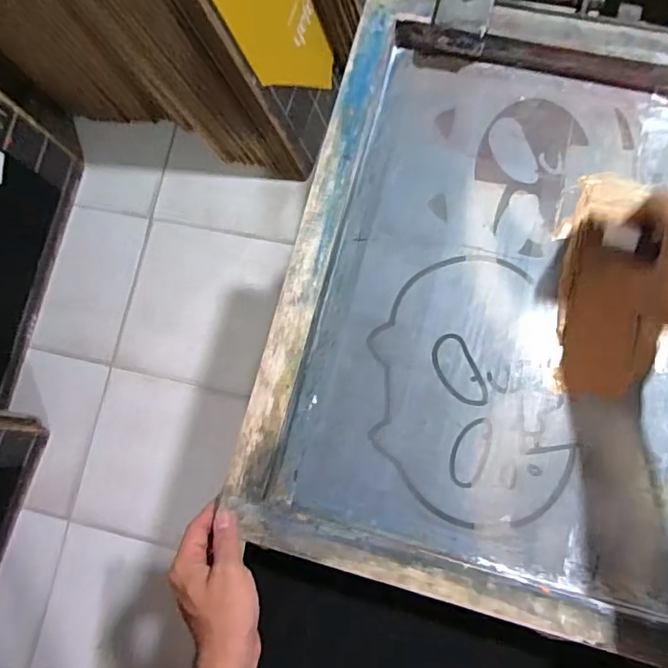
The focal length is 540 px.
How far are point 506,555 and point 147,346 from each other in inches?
45.64

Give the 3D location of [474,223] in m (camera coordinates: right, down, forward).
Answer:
(0.143, -0.109, 0.563)

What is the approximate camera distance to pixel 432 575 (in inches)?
17.41

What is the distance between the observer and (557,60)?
582 mm

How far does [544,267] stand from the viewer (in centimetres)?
53.7

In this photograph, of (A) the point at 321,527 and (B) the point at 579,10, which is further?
(B) the point at 579,10

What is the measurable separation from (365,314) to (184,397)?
0.98 meters

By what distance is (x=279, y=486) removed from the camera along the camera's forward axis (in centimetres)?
50.6

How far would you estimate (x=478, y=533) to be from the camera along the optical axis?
0.48 metres

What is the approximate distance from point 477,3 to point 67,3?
36.39 inches

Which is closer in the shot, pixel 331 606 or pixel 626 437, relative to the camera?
pixel 626 437

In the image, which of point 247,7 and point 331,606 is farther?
point 247,7

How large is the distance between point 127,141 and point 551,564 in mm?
1480

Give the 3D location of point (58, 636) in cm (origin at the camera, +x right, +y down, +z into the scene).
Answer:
(-68.5, 75.9, 129.7)

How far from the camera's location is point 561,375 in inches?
19.95

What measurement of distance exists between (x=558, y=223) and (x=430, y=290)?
144mm

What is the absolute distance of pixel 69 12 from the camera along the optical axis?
1175 millimetres

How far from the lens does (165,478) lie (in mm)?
1378

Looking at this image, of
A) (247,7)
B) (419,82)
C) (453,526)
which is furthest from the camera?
(247,7)

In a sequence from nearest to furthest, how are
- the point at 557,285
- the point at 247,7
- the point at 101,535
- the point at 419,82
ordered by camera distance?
the point at 557,285, the point at 419,82, the point at 247,7, the point at 101,535

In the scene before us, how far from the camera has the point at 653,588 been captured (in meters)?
0.46

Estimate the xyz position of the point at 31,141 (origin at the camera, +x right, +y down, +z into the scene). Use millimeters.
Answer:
(-722, -449, 1362)

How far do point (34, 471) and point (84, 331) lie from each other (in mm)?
382
